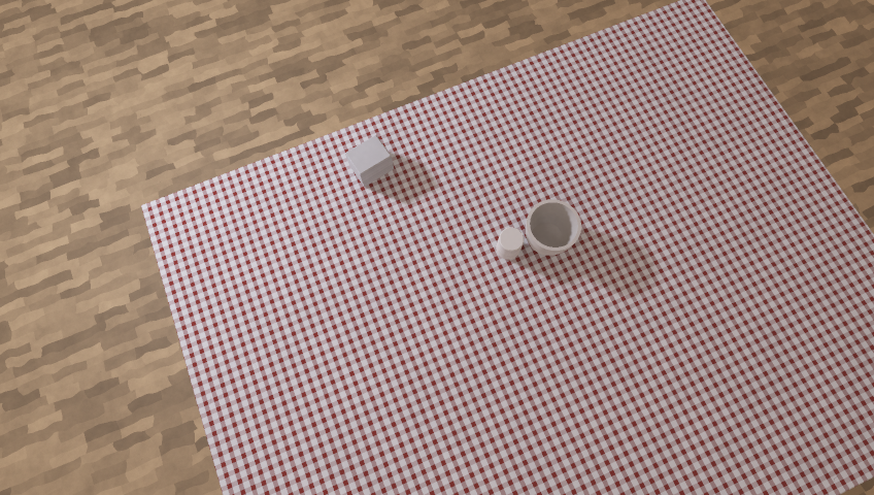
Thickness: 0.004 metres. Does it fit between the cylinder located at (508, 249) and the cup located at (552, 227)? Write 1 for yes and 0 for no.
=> 1
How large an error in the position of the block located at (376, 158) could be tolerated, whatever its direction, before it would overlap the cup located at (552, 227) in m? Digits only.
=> 0.219
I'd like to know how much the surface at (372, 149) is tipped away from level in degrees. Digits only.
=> 0
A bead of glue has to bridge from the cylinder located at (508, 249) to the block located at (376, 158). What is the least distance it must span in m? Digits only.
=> 0.198
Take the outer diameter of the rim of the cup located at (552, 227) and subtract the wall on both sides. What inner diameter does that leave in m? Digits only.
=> 0.067
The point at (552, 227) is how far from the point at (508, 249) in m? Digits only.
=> 0.097
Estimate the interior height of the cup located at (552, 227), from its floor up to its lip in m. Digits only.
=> 0.055
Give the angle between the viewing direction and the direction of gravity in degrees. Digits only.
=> 17
